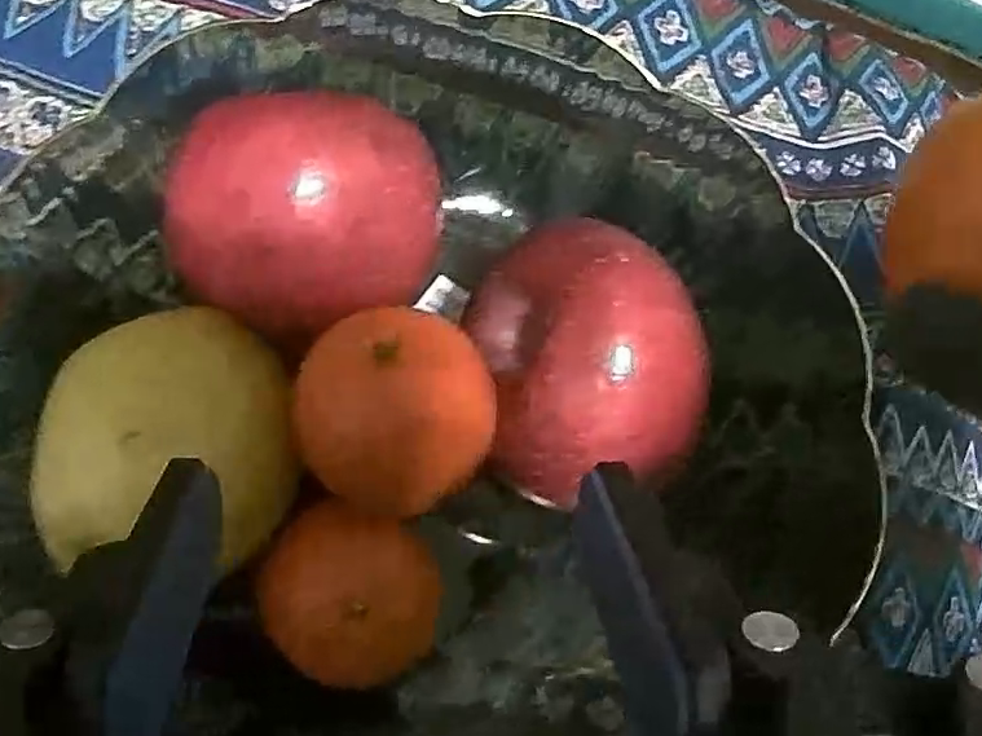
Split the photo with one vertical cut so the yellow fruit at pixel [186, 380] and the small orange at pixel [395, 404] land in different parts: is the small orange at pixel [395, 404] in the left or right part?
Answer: right
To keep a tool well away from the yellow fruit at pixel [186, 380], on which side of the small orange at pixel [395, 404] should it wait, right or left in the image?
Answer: right
